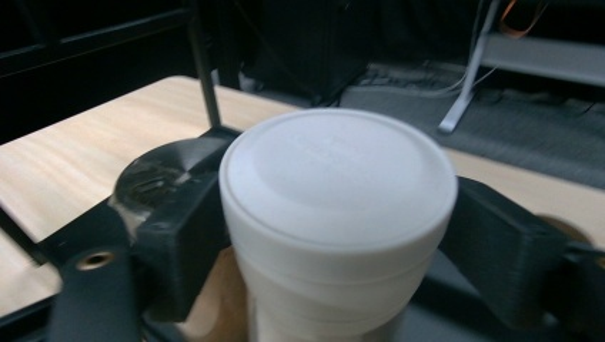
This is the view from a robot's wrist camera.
dist the point at (x=270, y=114) to the dark-lidded jar at (x=154, y=178) = 0.33 metres.
sensor-to-rack post at (x=206, y=71) distance = 0.34 metres.
spatial distance the point at (x=464, y=89) to the rack post at (x=206, y=71) = 1.54 metres.
farther-by the point at (x=126, y=153) vs the point at (x=54, y=40) = 0.16 metres.
line length the point at (x=126, y=153) to the point at (x=597, y=163) = 1.63 metres.
the point at (x=465, y=76) distance from lens = 1.53 metres.
